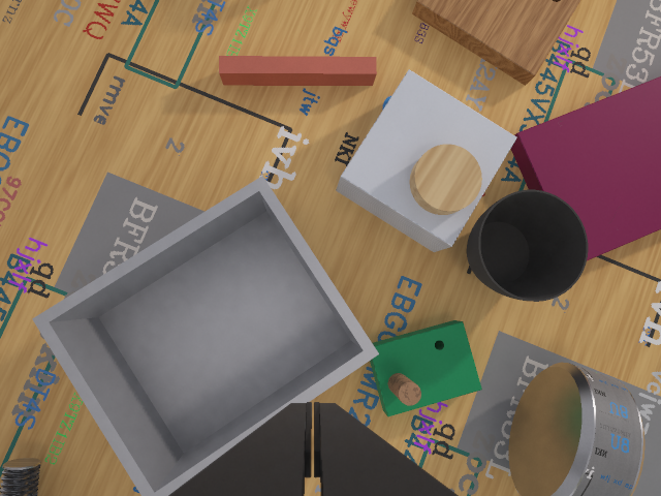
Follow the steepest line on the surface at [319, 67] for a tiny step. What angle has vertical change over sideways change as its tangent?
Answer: 1°
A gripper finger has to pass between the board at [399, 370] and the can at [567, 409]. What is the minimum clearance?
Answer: 3.1 centimetres
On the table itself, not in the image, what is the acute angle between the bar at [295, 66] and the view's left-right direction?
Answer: 1°
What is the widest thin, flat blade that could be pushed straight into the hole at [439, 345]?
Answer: 0.6 centimetres
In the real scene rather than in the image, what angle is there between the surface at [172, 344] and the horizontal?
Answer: 0°
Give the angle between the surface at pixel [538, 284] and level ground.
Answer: 77°
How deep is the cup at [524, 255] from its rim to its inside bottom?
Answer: 5.2 centimetres
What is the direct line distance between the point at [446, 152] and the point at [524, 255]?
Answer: 10.2 centimetres
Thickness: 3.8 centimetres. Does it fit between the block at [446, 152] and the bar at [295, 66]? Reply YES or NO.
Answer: NO
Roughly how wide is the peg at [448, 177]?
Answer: 3.9 centimetres
